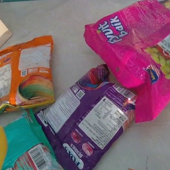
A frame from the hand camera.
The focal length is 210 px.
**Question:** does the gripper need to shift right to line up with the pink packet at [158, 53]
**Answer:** Yep

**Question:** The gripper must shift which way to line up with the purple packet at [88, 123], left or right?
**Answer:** That's left.

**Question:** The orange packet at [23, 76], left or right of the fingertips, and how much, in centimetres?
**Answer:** 14.5 centimetres to the left, roughly.

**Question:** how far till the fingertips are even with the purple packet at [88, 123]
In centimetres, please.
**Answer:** 15.9 centimetres from the fingertips.

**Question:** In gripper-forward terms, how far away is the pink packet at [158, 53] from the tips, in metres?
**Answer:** 0.231 metres ahead.

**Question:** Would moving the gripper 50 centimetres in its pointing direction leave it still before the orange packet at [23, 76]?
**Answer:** Nope

